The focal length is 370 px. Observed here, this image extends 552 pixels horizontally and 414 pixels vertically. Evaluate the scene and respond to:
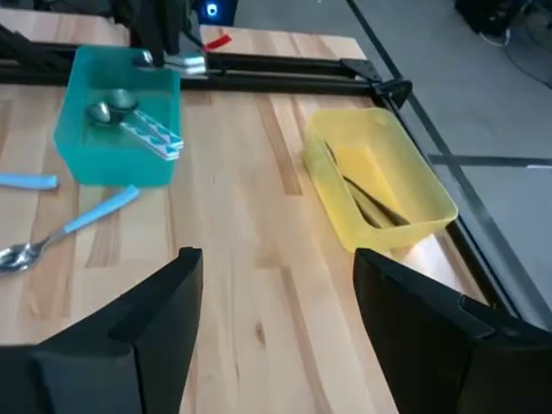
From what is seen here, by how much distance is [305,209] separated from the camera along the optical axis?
18.36 inches

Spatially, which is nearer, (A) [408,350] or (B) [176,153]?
(A) [408,350]

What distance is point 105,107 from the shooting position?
462 millimetres

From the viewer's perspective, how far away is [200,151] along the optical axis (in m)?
0.483

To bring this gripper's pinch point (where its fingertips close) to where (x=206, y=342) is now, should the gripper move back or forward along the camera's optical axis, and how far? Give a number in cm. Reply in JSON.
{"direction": "forward", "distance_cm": 23.3}

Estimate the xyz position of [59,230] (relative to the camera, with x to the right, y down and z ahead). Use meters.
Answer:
(-0.220, 0.024, 0.365)

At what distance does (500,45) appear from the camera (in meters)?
3.035

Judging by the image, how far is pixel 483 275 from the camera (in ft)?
1.500

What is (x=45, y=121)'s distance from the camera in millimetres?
450

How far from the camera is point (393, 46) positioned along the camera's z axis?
103.14 inches

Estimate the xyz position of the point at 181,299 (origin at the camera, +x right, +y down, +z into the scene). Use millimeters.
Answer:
(-20, 20, 78)

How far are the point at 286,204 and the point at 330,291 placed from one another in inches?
4.69

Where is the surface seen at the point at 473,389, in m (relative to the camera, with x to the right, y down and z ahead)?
(0.033, 0.030, 0.064)

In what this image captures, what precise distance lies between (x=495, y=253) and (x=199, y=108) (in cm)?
158.5

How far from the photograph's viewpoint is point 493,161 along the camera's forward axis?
2077 mm

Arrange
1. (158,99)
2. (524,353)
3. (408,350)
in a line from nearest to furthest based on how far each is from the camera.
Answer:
(524,353) → (408,350) → (158,99)

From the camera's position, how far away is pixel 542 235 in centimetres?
181.2

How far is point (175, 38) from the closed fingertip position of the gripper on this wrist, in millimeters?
220

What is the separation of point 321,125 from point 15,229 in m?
0.379

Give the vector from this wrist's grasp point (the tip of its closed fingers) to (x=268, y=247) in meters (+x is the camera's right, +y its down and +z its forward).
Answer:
(-0.012, 0.028, 0.311)

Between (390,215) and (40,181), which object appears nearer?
(40,181)

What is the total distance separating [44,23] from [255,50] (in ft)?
1.126

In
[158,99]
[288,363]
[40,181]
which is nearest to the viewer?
[288,363]

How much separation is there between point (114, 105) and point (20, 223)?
19.3 cm

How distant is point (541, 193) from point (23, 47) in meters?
2.287

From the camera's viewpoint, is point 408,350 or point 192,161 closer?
point 408,350

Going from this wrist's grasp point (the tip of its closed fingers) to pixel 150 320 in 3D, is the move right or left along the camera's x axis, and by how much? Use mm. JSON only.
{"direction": "left", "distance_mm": 25}
